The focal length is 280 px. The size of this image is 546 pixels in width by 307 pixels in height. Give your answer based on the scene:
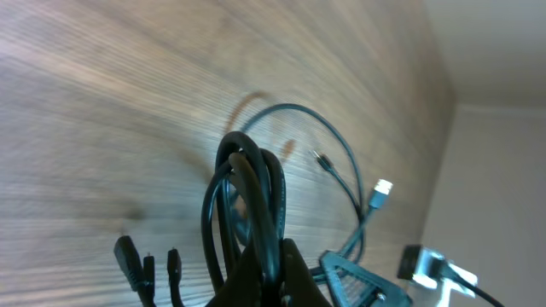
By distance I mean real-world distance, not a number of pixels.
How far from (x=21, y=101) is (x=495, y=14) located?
0.717 m

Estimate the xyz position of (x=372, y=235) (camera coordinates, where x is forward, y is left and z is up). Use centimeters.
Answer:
(58.6, -21.0, -17.3)

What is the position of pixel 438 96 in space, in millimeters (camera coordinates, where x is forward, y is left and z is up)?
(757, -454, 159)

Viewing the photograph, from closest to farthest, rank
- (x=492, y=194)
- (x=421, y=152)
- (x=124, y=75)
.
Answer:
1. (x=124, y=75)
2. (x=421, y=152)
3. (x=492, y=194)

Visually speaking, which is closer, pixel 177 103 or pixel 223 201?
pixel 223 201

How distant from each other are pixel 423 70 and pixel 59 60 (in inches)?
26.78

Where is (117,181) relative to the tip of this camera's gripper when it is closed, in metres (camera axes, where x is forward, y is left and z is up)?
(0.104, 0.112, 0.014)

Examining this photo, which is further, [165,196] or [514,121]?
[514,121]

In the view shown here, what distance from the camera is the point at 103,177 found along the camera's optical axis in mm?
192

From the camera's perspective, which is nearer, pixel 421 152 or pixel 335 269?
pixel 335 269

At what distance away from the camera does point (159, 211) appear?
227mm

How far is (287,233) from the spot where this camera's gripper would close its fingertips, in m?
0.276

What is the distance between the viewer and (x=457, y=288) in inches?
10.82

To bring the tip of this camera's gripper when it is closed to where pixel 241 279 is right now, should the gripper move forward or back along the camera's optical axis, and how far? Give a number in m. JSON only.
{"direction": "back", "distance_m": 0.031}

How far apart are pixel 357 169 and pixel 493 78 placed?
563mm

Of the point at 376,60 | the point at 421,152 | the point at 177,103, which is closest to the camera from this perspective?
the point at 177,103

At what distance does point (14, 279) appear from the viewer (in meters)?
0.168

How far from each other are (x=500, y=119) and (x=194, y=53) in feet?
3.306

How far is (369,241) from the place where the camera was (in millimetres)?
579

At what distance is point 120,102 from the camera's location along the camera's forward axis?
192mm

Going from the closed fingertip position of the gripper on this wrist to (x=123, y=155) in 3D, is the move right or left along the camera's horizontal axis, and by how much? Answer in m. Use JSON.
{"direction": "left", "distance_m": 0.108}

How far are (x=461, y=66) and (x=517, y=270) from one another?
0.593 meters

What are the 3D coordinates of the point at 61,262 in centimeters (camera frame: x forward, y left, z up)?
(18.3, 14.2, -7.2)

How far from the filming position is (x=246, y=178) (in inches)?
3.66

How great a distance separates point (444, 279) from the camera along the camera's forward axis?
10.78 inches

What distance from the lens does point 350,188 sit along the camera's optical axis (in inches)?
18.49

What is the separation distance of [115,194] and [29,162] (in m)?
0.054
